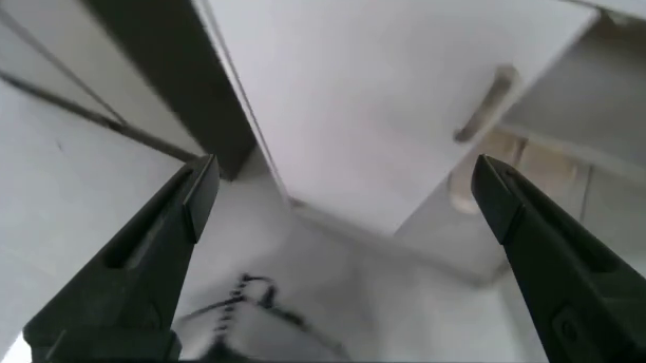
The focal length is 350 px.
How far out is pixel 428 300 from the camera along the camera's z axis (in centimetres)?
84.5

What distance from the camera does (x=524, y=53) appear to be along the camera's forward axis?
213mm

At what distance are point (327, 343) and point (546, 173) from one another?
0.61 metres

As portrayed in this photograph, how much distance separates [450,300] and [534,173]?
41.5 centimetres

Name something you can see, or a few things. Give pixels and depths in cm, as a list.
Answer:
- handle [485, 104]: 26.9 cm

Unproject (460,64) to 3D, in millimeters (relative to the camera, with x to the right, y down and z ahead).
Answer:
(97, -83, 243)

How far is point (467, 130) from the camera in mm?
307

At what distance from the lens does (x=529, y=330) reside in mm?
803

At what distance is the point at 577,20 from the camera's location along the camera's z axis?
180 mm

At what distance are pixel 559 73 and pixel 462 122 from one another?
21.0 cm

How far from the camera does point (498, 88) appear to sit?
0.811ft

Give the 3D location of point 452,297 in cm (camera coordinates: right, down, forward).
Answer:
(31.6, 28.3, 84.1)

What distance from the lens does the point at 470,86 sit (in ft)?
0.85

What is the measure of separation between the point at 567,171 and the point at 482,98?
38.3 cm

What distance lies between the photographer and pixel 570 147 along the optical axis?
402 mm
